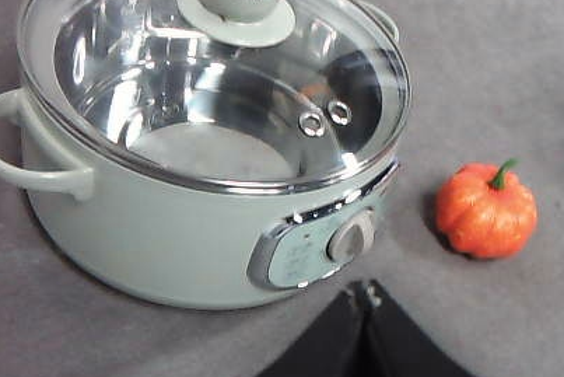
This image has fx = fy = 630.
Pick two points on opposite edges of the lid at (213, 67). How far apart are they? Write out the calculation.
Physical span ≈ 23.3 cm
Opposite edges: (25, 5), (400, 130)
Span in pixels = √((400 − 25)² + (130 − 5)²) = 395 px
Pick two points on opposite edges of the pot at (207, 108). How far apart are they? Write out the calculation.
Physical span ≈ 21.9 cm
Opposite edges: (19, 53), (382, 198)
Span in pixels = √((382 − 19)² + (198 − 53)²) = 391 px
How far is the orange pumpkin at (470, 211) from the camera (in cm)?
52.3
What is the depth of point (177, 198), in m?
0.331
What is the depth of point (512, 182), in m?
0.532
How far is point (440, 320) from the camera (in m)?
0.476
